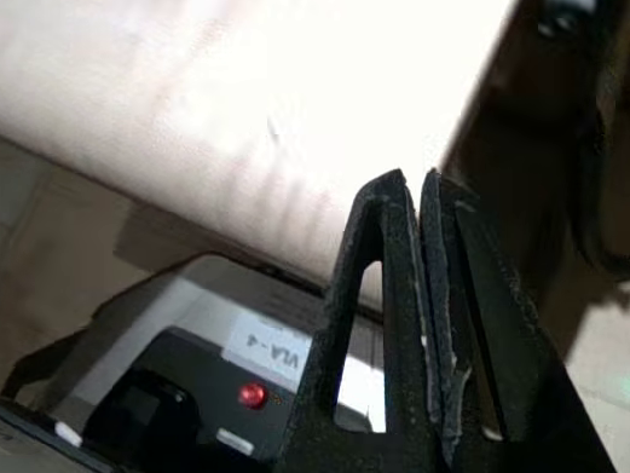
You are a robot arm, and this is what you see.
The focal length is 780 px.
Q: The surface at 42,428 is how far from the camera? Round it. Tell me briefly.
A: The camera sees the surface at 42,428 at a depth of 45 cm.
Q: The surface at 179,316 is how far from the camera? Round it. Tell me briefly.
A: The camera sees the surface at 179,316 at a depth of 92 cm.
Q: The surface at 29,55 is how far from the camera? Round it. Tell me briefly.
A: The camera sees the surface at 29,55 at a depth of 37 cm.
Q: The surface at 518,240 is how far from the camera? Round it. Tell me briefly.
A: The camera sees the surface at 518,240 at a depth of 106 cm.
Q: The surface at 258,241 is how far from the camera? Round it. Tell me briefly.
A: The camera sees the surface at 258,241 at a depth of 33 cm.
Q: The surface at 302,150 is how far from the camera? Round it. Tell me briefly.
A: The camera sees the surface at 302,150 at a depth of 32 cm.
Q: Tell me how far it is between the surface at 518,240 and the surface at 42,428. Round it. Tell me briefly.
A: Taking depth into account, the surface at 518,240 and the surface at 42,428 are 75 cm apart.
